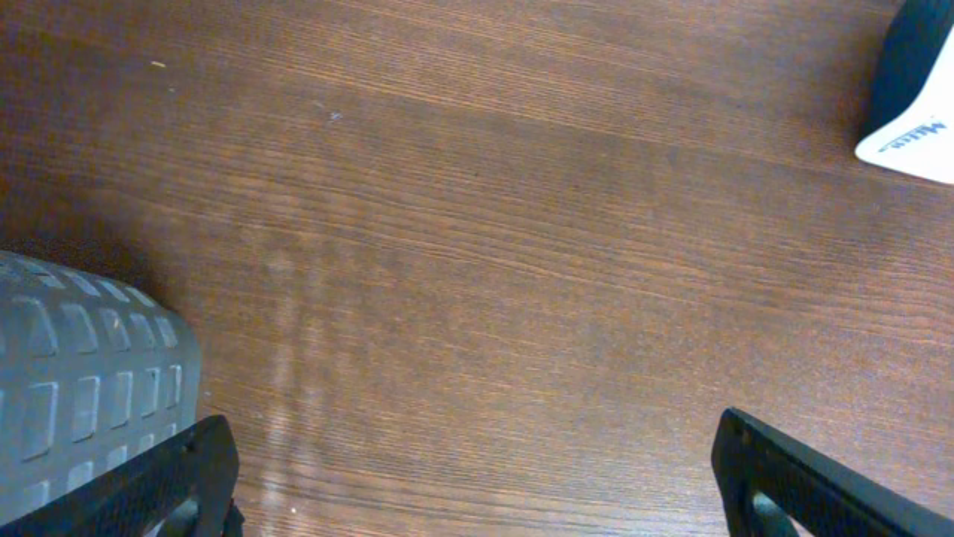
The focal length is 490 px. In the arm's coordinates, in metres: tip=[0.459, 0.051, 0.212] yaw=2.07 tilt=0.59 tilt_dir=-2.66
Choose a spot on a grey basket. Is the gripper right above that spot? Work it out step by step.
Grey basket: pixel (100, 360)
Spot straight below the gripper: (471, 368)
Gap right in the picture ~ -0.160 m
Gap up in the picture ~ 0.007 m
Picture right, in the arm's axes = (cos(yaw), sin(yaw)) = (cos(2.07), sin(2.07)) = (-0.479, 0.878)
Picture up, in the arm's axes = (-sin(yaw), cos(yaw)) = (-0.878, -0.479)
Move = gap right * picture right + gap up * picture up = -0.160 * (-0.479, 0.878) + 0.007 * (-0.878, -0.479) = (0.070, -0.144) m
Goal = tip + move = (0.459, 0.051) + (0.070, -0.144) = (0.529, -0.093) m
Length of the move = sqrt(0.070**2 + (-0.144)**2) = 0.160 m
Lined up (within 0.02 m)? 0.160 >= 0.02, so no
